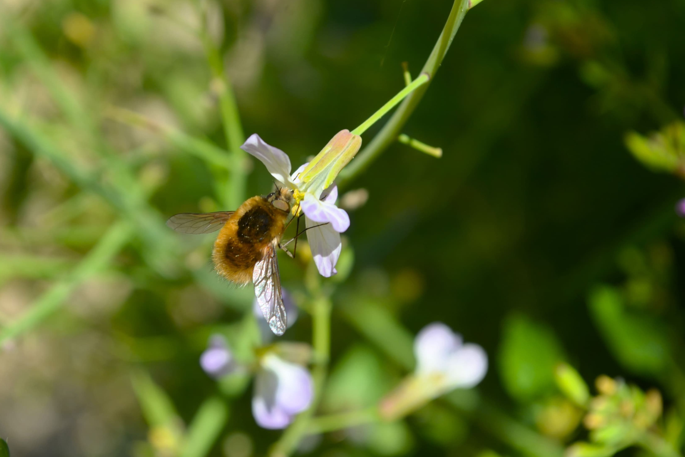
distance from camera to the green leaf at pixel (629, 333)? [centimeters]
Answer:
13.5
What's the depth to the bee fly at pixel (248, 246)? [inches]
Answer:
4.1
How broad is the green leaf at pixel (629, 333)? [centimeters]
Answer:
0.7
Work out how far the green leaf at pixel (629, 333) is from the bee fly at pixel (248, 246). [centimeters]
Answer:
6.1
